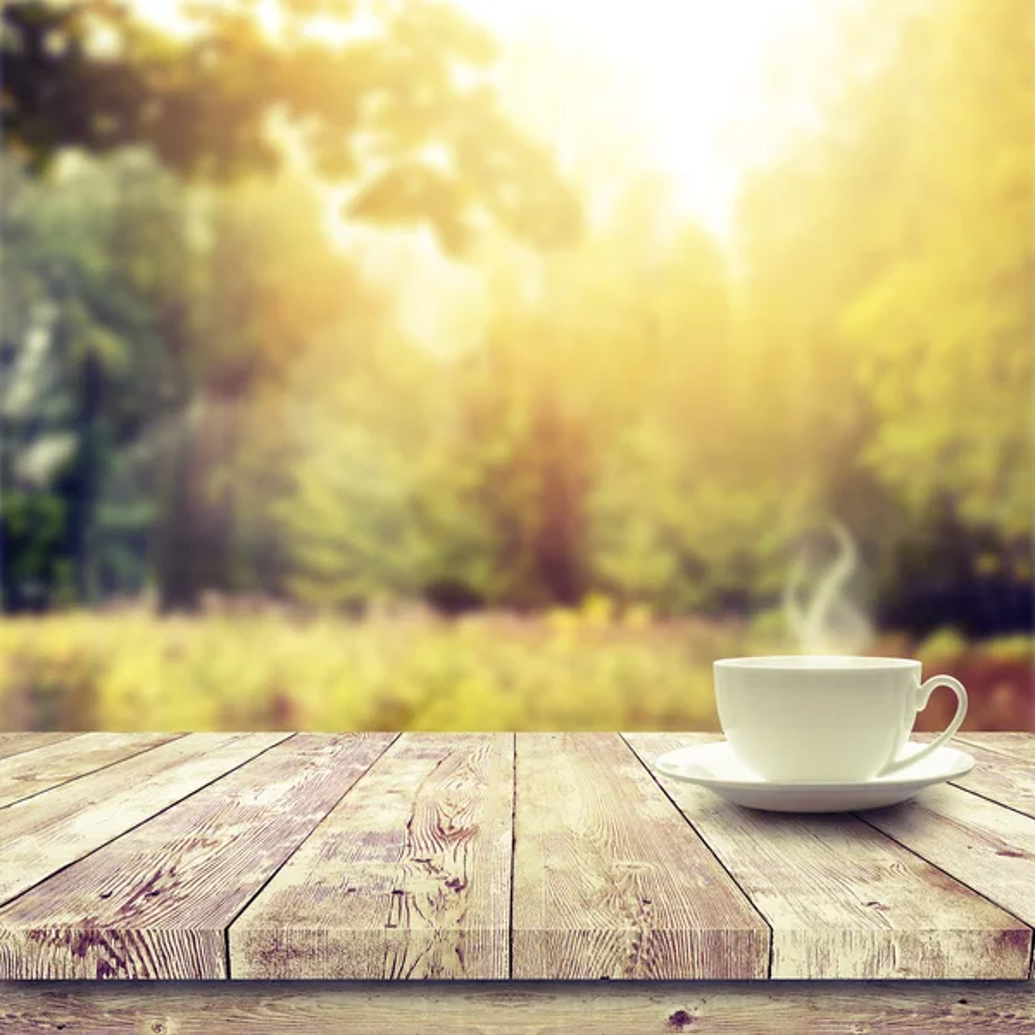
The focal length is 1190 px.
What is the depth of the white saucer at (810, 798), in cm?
66.1
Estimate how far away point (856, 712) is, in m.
0.65
